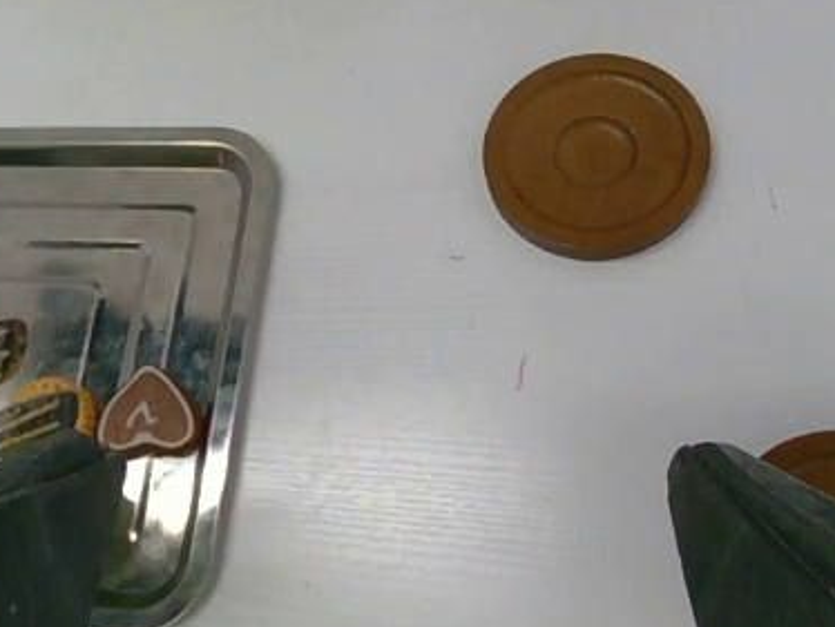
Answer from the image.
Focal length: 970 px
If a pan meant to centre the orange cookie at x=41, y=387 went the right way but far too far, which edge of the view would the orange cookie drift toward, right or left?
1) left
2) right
2

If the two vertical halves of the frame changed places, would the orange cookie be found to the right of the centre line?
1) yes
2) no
1

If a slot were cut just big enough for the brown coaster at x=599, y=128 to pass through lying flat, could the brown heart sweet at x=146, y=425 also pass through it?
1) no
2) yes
2

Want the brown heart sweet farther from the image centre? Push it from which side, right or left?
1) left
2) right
2

